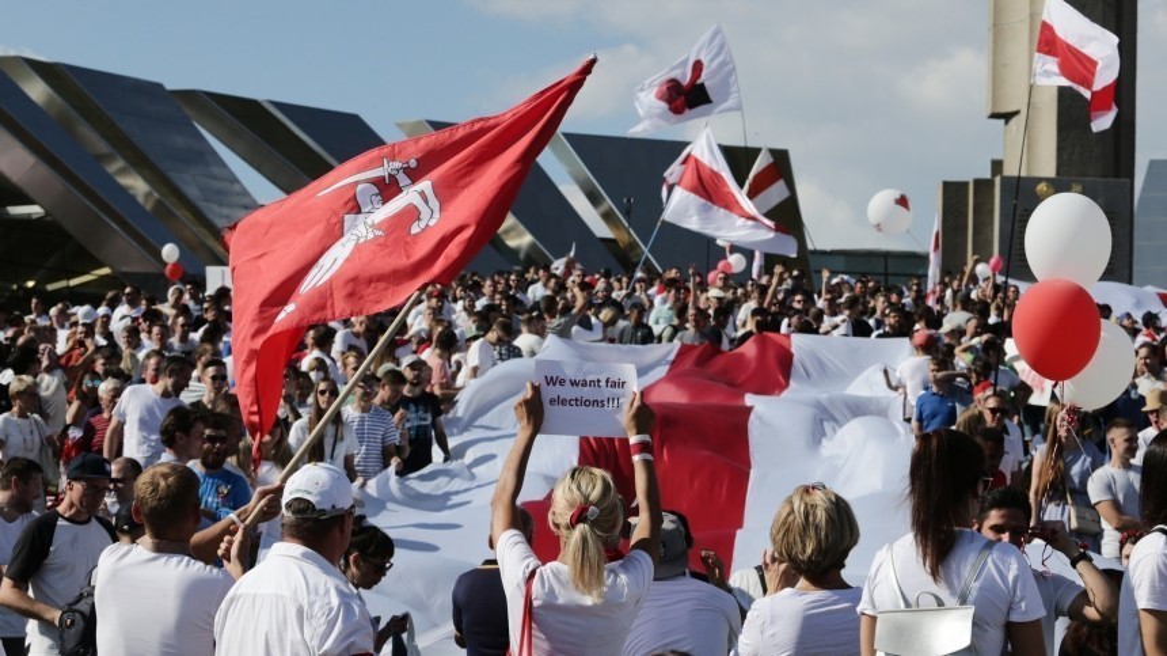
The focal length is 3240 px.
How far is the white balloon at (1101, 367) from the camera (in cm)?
1351.6
